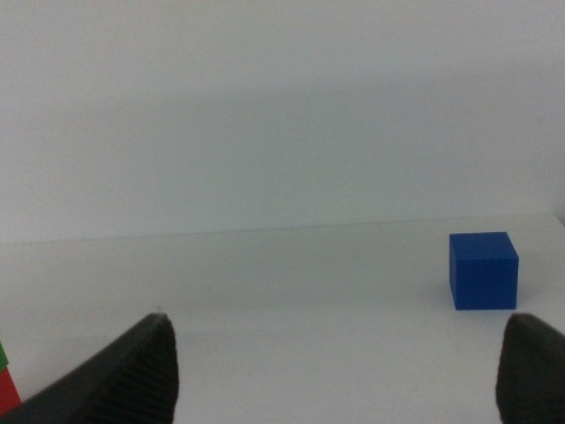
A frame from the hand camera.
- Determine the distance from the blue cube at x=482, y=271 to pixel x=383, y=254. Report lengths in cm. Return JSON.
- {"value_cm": 14.5}
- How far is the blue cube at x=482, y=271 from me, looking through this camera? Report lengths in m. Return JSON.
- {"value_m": 0.439}
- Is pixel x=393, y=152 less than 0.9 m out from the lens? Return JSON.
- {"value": true}
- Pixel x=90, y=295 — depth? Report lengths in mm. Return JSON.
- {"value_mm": 566}
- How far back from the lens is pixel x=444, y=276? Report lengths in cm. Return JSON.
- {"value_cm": 51.7}
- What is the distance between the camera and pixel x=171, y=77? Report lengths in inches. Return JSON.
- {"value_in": 24.5}
